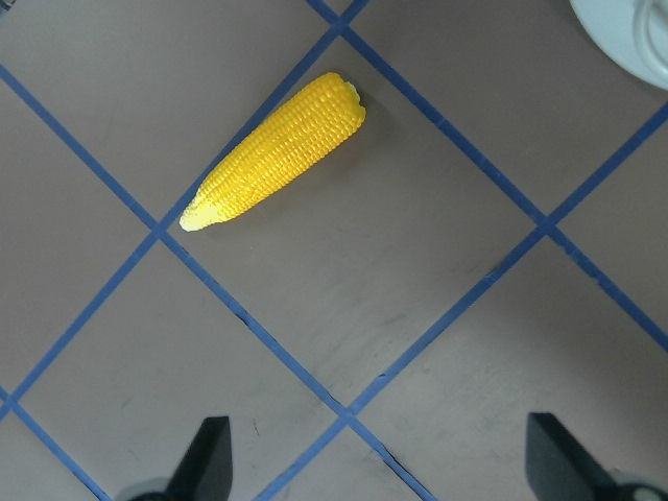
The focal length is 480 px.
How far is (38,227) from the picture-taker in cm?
45.5

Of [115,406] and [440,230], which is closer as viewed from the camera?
[440,230]

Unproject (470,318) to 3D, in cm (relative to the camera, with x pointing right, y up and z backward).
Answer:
(11.3, -5.9, -41.3)

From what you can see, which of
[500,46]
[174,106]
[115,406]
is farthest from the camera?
[115,406]

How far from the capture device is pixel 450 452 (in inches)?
16.82

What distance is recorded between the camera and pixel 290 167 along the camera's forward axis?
0.380 m

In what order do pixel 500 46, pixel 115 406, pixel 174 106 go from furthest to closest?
pixel 115 406 > pixel 174 106 > pixel 500 46

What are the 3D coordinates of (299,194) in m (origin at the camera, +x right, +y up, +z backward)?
(-0.034, 0.048, -0.421)

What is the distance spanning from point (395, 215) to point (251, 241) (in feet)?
0.425

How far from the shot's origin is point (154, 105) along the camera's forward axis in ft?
1.408

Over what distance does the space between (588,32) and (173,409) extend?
483 mm

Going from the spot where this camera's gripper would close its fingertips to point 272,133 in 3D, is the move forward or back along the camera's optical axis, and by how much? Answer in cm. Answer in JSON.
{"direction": "forward", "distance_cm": 21.1}

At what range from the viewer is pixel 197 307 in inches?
17.45

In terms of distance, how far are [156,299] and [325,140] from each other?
0.219 m

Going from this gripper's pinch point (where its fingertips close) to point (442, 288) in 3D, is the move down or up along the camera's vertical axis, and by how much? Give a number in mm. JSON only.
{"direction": "up", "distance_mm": 25}

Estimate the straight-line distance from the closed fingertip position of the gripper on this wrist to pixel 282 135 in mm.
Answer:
261

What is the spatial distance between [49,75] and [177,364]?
290mm

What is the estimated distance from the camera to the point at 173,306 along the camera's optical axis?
446mm

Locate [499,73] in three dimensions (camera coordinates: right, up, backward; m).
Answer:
(0.130, 0.142, -0.390)

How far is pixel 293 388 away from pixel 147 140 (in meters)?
0.260

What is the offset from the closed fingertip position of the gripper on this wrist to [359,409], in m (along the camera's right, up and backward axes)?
(0.007, -0.085, -0.273)

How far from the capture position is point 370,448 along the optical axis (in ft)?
1.431

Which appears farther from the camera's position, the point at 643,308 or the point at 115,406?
the point at 115,406

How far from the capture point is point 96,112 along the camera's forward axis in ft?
1.432

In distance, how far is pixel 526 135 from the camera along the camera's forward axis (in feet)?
1.286

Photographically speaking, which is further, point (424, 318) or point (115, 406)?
point (115, 406)

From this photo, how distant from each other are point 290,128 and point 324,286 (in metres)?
0.140
